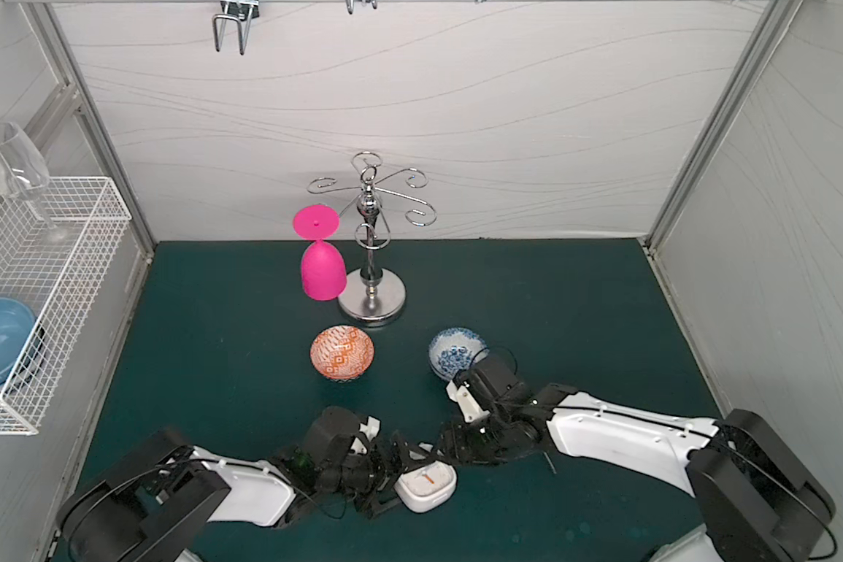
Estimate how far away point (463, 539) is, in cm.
83.1
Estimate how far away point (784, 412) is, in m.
0.657
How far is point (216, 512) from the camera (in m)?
0.483
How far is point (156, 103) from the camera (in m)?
0.985
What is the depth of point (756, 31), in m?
0.897
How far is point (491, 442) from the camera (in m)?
0.755
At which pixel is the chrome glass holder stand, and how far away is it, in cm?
(373, 295), 111.4 cm
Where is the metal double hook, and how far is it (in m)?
(240, 2), 0.795 m
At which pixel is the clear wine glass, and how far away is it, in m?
(20, 172), 0.708 m
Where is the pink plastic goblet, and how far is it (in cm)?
(325, 272), 92.5 cm
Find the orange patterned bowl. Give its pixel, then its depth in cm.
(344, 352), 102.3 cm
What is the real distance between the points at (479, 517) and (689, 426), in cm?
43.2
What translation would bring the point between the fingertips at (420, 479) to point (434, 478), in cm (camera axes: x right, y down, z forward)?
2.2, 0.0, 0.6
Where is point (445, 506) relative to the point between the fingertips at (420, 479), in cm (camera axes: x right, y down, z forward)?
3.9, 4.4, 0.2
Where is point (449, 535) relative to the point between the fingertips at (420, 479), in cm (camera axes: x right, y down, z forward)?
4.3, 8.2, -1.2
